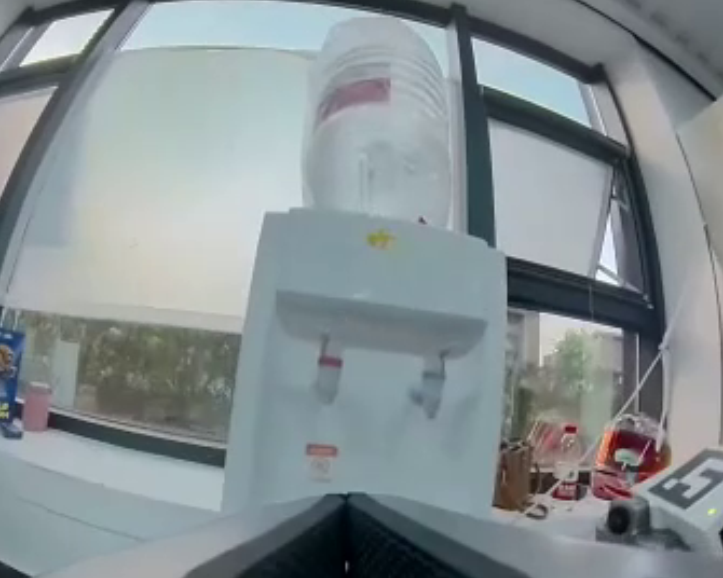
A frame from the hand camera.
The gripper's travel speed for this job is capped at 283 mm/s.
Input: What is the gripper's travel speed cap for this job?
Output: The travel speed is capped at 283 mm/s.
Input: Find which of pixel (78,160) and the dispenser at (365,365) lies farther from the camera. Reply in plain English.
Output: Of pixel (78,160) and the dispenser at (365,365), the one with the larger depth is pixel (78,160).
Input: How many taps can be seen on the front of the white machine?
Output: There are two taps.
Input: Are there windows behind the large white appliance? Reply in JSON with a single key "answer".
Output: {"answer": "yes"}
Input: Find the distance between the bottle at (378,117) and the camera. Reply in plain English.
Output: Along the camera's viewing axis, the bottle at (378,117) is 47.2 cm out.
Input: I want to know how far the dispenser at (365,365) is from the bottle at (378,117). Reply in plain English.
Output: In the real scene, the dispenser at (365,365) and the bottle at (378,117) are separated by 36.2 cm, point to point.
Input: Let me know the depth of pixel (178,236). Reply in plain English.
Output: From the look of it, pixel (178,236) is 98.3 cm from the camera.
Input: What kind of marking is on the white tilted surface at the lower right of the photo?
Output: It has a bold black-and-white blocky pattern, like a printed square marker.
